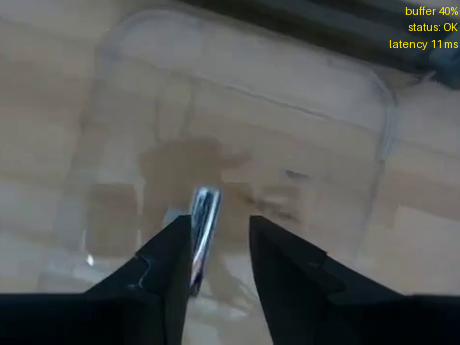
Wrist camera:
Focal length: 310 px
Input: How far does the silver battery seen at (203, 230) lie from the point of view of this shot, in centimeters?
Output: Approximately 15 centimetres.
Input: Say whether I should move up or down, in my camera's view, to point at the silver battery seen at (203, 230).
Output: Down, in the camera frame.
